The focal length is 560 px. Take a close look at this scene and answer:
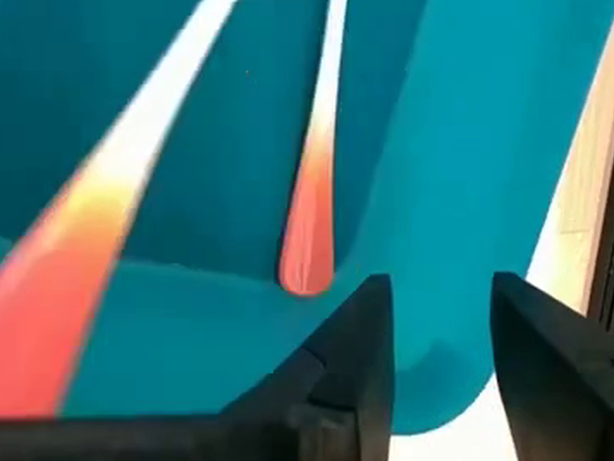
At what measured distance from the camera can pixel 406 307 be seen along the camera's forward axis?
152 mm

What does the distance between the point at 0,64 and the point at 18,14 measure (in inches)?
0.47

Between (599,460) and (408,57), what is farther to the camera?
(408,57)

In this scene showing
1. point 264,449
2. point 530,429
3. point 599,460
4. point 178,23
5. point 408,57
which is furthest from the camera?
point 408,57

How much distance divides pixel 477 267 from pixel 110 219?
0.286ft

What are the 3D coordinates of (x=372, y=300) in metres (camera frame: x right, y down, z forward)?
(0.011, 0.011, 0.090)

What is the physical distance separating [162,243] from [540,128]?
104 mm

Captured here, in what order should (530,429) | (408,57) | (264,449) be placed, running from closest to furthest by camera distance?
1. (264,449)
2. (530,429)
3. (408,57)

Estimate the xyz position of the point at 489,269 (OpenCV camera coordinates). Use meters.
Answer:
(0.044, 0.009, 0.132)

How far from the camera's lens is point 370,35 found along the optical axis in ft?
0.535

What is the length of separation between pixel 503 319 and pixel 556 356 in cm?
2.0

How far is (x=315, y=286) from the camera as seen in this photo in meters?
0.174

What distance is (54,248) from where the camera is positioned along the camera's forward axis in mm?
79

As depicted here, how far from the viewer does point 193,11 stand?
0.482 feet

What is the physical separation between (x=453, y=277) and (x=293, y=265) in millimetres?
51

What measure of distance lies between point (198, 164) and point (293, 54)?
4.0 cm

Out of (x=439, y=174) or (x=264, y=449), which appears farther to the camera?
(x=439, y=174)

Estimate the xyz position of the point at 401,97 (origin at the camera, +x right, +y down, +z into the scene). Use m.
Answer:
(0.030, -0.041, 0.171)

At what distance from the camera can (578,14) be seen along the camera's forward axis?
0.122m

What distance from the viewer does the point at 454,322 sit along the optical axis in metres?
0.137

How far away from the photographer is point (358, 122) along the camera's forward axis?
0.170 m

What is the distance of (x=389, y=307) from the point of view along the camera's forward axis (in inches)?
3.56

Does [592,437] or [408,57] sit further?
[408,57]
